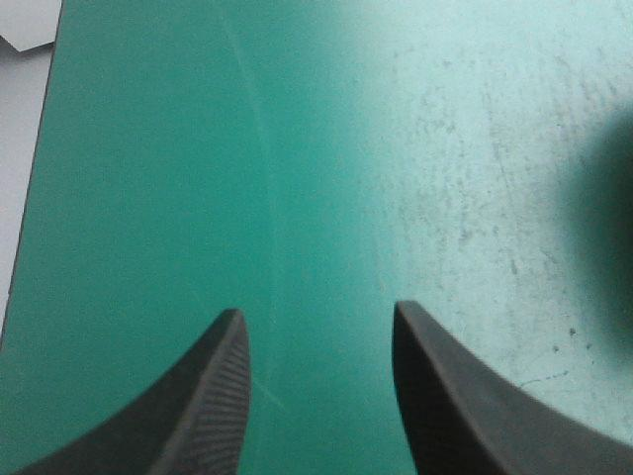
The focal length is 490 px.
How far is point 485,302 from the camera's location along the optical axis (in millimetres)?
292

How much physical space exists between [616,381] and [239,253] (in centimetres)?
23.3

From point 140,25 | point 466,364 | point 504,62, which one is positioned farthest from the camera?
point 140,25

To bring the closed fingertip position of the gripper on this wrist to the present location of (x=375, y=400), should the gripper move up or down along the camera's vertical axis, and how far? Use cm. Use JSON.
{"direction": "down", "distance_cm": 7.7}

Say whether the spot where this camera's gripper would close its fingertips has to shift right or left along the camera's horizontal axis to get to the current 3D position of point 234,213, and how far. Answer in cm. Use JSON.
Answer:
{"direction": "left", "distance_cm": 5.7}

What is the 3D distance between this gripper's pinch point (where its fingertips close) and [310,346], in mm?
190

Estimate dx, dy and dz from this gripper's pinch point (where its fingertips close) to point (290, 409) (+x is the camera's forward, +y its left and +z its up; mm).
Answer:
(172, 15, -85)

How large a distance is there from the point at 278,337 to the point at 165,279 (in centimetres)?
9.3

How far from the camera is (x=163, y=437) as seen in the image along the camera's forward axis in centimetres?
6.8

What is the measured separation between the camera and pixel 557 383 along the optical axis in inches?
10.57

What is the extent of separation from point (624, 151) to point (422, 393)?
0.939 feet

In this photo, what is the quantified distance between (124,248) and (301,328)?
0.146 m

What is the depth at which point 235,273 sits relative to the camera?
1.088 feet

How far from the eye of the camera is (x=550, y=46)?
1.139 ft

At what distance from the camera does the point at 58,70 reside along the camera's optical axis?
1.446ft

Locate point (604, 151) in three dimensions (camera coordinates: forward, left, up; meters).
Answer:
(0.311, -0.184, 0.039)

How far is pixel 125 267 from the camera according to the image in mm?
352

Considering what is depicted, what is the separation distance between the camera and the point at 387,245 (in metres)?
0.317

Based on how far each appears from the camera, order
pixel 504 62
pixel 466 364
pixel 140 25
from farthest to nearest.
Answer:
pixel 140 25, pixel 504 62, pixel 466 364

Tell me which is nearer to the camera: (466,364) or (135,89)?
(466,364)

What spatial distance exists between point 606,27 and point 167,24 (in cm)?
34.7

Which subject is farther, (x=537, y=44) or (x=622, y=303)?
(x=537, y=44)

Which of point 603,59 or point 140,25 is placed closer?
point 603,59

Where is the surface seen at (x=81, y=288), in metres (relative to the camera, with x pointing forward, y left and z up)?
(0.353, 0.165, -0.054)

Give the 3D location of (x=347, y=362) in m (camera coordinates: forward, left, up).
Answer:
(0.295, -0.021, -0.090)

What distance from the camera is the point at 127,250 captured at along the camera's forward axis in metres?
0.357

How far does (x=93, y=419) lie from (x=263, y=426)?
0.373ft
